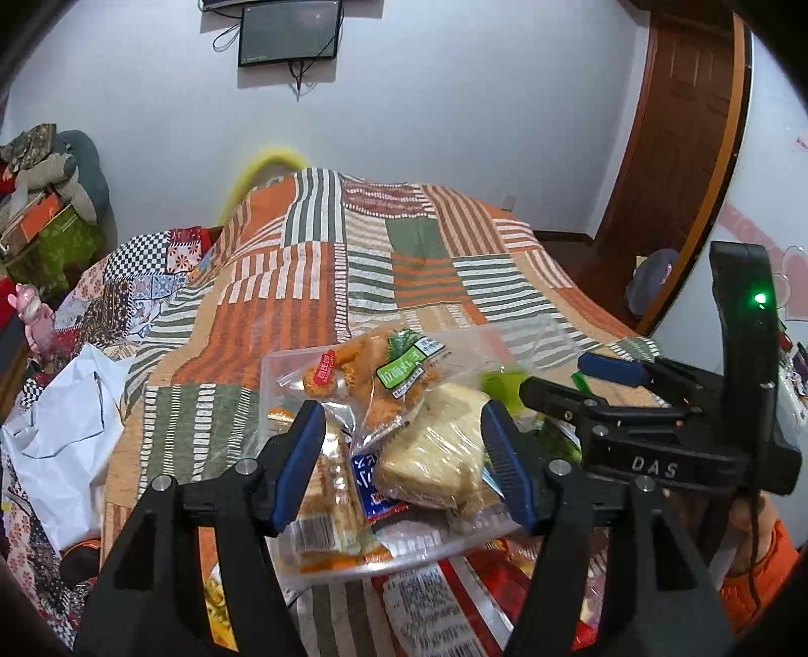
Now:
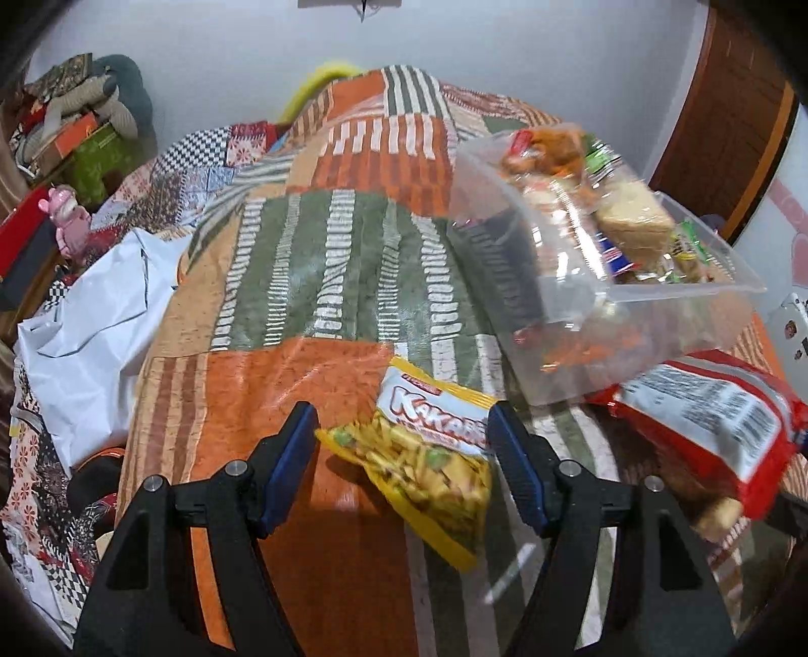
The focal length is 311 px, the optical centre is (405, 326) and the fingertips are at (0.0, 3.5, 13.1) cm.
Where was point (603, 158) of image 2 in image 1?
[412, 359]
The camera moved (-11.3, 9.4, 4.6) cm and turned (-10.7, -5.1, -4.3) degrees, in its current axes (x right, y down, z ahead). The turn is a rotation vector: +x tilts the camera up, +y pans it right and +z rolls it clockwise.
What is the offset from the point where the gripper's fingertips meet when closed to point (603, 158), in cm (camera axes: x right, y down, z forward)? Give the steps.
Same point in image 1: (412, 359)
Lens distortion: too large to triangulate
Depth by eye ≈ 14.7 cm
Right of the camera ≈ 12.7 cm
Down from the camera ≈ -10.7 cm
Offset = (right, down, depth) − fingertips = (12.7, -10.7, 14.7) − (0.0, 3.5, 13.1) = (12.7, -14.2, 1.6) cm
Between the fingers? no
